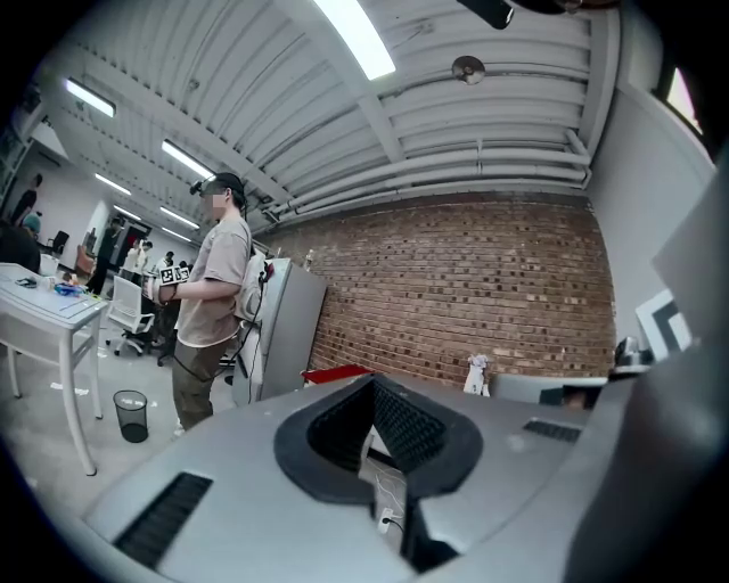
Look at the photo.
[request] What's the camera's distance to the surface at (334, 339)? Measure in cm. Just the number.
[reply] 169.0
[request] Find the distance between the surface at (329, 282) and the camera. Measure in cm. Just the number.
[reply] 193.9
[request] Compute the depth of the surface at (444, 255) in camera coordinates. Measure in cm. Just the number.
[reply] 139.3
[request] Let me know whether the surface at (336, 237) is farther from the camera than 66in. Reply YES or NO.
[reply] YES
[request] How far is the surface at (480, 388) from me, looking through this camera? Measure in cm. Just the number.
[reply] 83.0
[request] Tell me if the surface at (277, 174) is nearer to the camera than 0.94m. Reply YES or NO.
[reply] NO
